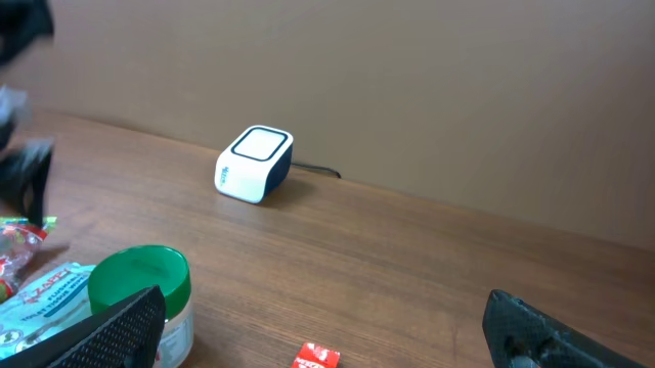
[request] What's the camera's distance to the spot at pixel (557, 256) in centimeters?
[reply] 50.5 cm
[request] What's the camera's distance to the spot at pixel (616, 182) in centimeters?
[reply] 53.4 cm
[request] What's the camera's distance to the spot at pixel (340, 346) in centimeters?
[reply] 30.6 cm
[request] What's the camera's distance to the spot at pixel (357, 244) in centimeters?
[reply] 45.8 cm
[request] What's the camera's distance to the spot at pixel (282, 348) in centimeters?
[reply] 29.6 cm
[request] What's the camera's distance to the spot at pixel (469, 97) in centimeters?
[reply] 54.0 cm
[request] Let me know the depth of the spot at pixel (55, 154). [centimeters]
[reply] 57.6 cm
